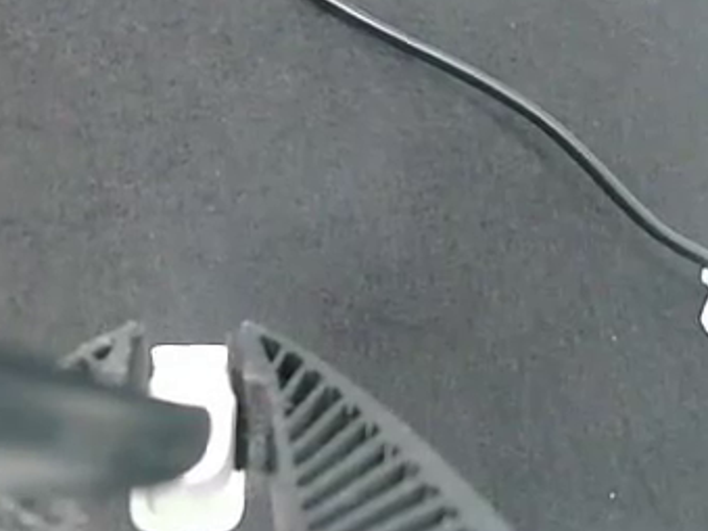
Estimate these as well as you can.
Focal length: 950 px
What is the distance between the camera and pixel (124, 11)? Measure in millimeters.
229 mm
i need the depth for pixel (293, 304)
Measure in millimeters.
220 mm
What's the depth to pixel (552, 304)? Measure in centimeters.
23.9 cm
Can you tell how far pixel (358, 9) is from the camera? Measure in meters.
0.248 m
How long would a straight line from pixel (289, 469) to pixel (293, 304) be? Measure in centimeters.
11.6 cm
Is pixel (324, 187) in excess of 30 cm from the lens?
no
